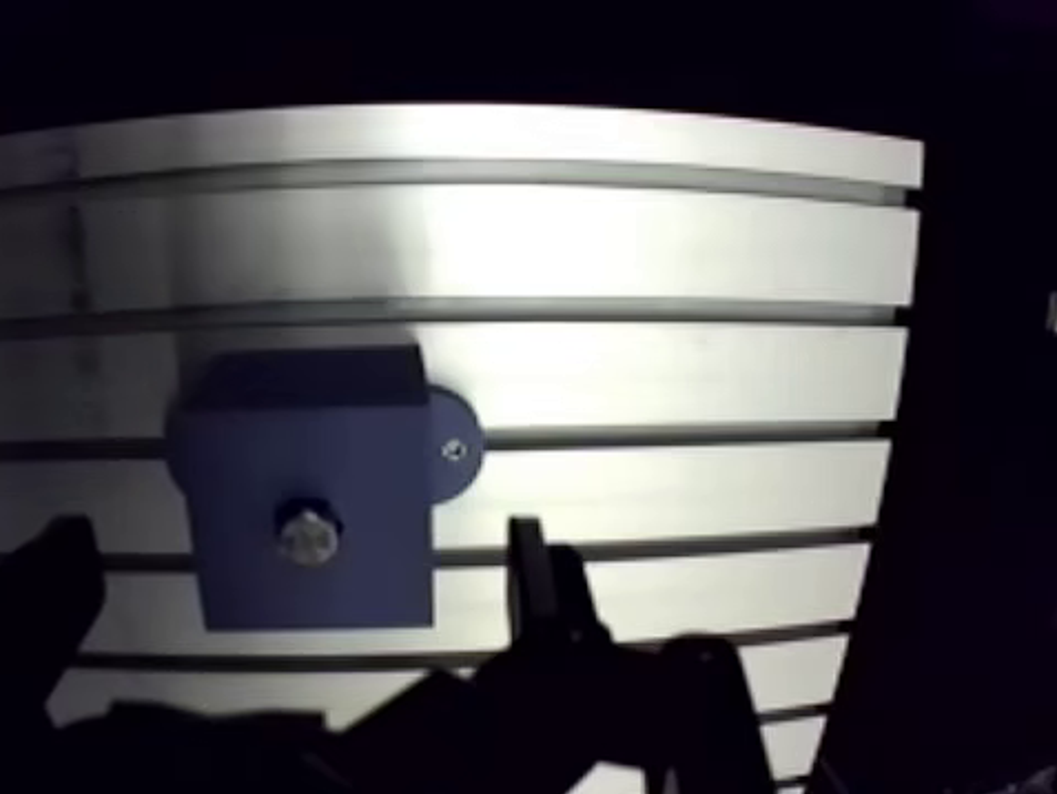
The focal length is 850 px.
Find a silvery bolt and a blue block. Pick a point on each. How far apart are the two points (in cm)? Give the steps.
Silvery bolt: pixel (306, 528), depth ≈ 24.2 cm
Blue block: pixel (357, 477), depth ≈ 24.7 cm
Offset across the image ≈ 2.1 cm
Depth offset = 24.7 - 24.2 = 0.5 cm
Straight-line distance = √(offset across the image² + depth offset²) = √(2.1² + 0.5²) = 2.2 cm
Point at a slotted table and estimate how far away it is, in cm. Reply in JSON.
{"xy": [668, 247], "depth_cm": 30.0}
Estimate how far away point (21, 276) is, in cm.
28.6
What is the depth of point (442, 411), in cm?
30.3
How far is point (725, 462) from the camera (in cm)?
33.3
